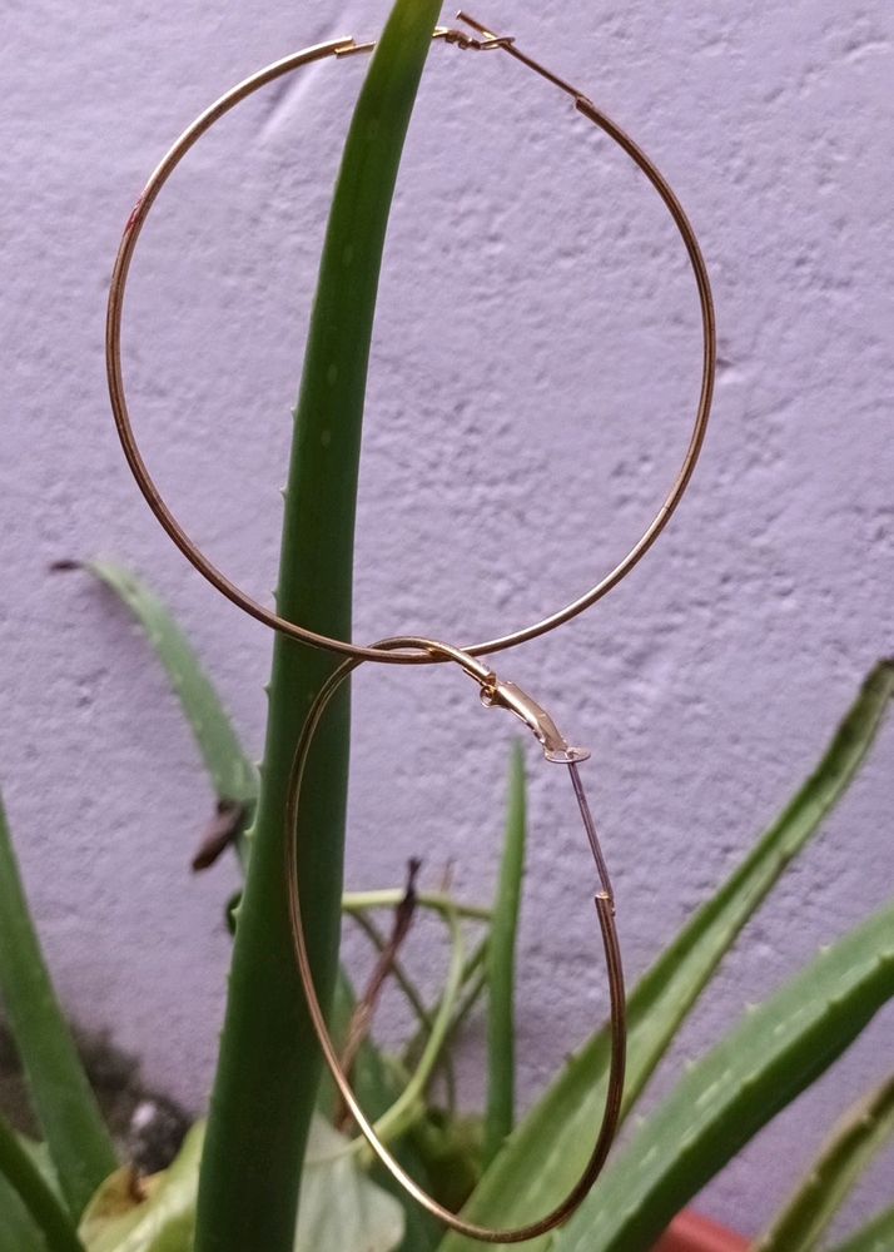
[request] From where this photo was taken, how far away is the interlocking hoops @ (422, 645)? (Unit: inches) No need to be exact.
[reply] 7 inches
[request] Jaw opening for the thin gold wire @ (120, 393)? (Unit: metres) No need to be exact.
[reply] 0.06 metres
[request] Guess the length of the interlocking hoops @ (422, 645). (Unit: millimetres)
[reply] 119 millimetres
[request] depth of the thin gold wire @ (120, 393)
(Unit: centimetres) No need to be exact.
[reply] 17 centimetres
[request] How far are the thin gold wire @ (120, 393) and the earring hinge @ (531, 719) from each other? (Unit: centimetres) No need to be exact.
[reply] 5 centimetres
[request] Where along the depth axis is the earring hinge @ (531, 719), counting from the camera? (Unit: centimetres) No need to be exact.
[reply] 17 centimetres
